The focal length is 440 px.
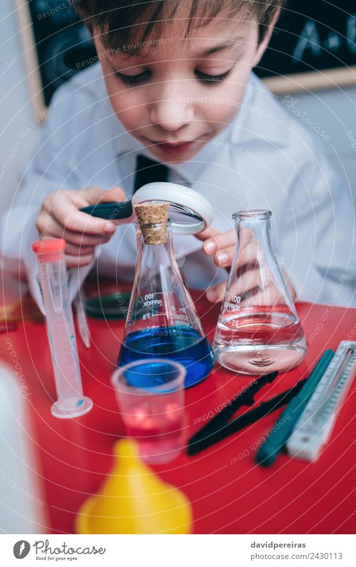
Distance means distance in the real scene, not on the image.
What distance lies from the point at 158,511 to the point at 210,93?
1.51 ft

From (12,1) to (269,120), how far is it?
17.7 inches

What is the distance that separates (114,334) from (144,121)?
0.92 ft

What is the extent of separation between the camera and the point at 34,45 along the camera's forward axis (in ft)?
2.46

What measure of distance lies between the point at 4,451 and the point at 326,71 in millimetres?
619

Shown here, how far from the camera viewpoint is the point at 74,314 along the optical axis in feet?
1.87

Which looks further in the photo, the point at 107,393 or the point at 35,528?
the point at 107,393

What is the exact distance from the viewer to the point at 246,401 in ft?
1.16

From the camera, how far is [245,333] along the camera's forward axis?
41 cm

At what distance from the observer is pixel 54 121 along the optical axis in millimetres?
806

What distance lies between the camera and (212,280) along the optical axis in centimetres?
71

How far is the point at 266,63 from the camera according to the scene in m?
0.64

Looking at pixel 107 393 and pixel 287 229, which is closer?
pixel 107 393

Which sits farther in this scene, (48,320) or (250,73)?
(250,73)

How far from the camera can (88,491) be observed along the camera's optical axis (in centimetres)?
29

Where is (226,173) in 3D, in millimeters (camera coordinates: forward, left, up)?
(713, -78, 179)

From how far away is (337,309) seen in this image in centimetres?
53

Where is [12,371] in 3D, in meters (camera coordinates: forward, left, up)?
(0.46, 0.17, -0.09)

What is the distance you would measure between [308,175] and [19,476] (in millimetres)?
618

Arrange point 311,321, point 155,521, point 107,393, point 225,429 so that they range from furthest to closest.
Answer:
point 311,321, point 107,393, point 225,429, point 155,521

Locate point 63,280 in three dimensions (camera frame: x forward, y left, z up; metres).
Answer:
(0.38, 0.10, 0.00)

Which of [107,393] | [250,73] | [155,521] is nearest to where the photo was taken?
[155,521]
